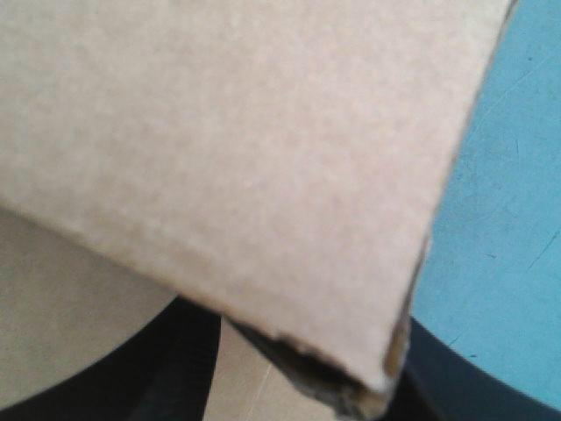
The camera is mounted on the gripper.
Give me the depth of the surface at (502, 156). -> approx. 25.6 cm
Say the depth of the surface at (485, 151). -> approx. 25.6 cm
Estimate how far from the lens the surface at (444, 238) is. -> approx. 25.0 cm
From this vantage point, how far off is the surface at (499, 74)? -> approx. 26.2 cm
In terms of distance from the camera, does the surface at (88, 403) exceed the surface at (456, 231)? -> no
